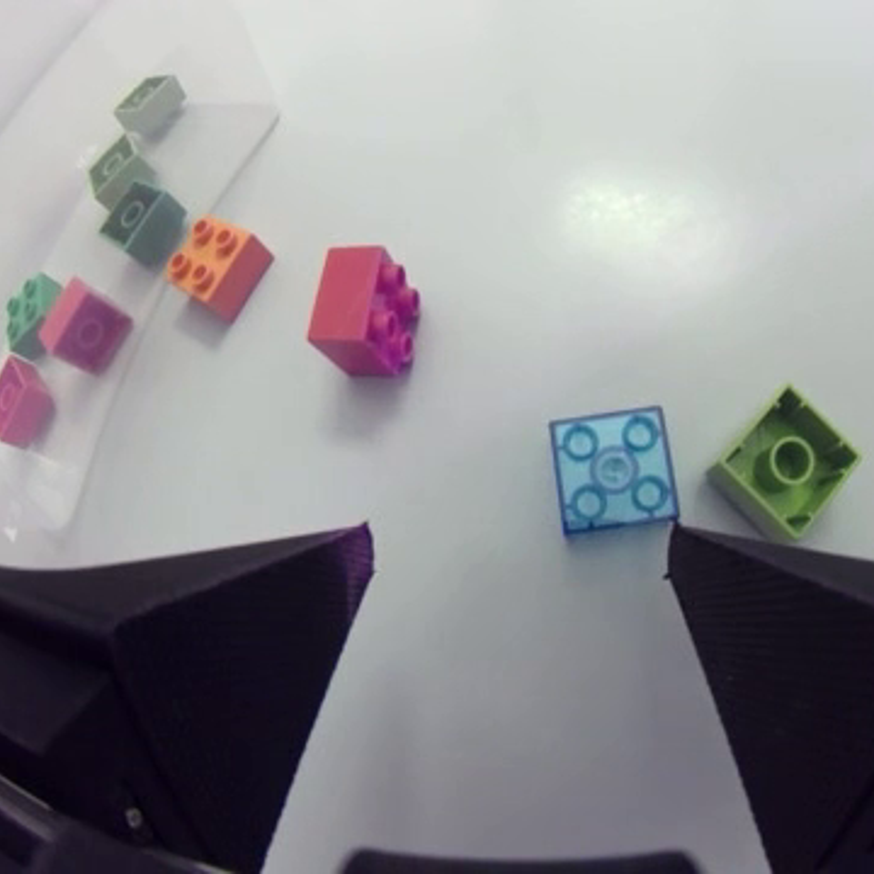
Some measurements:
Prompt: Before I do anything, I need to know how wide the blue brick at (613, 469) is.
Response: The real width of the blue brick at (613, 469) is roughly 3.1 cm.

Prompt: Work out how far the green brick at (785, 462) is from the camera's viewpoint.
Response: The depth of the green brick at (785, 462) is 14.2 cm.

